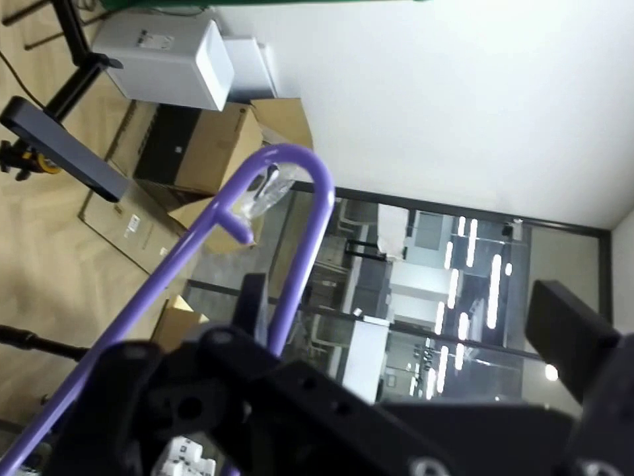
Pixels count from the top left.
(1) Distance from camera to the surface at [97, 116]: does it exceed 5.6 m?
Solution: No.
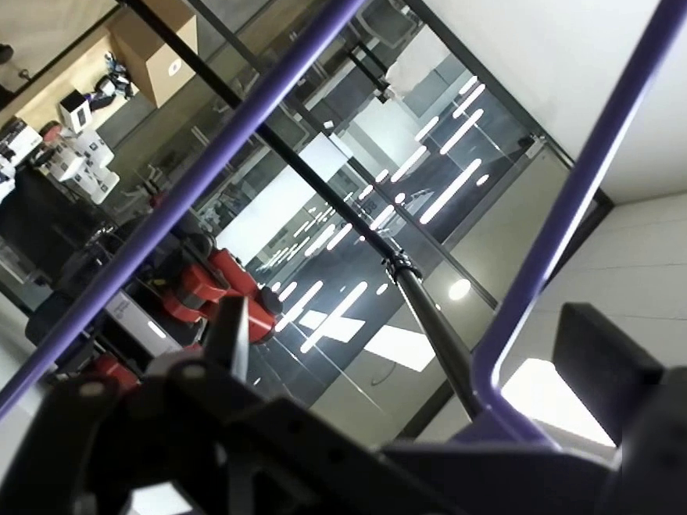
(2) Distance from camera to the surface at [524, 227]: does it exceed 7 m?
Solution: No.
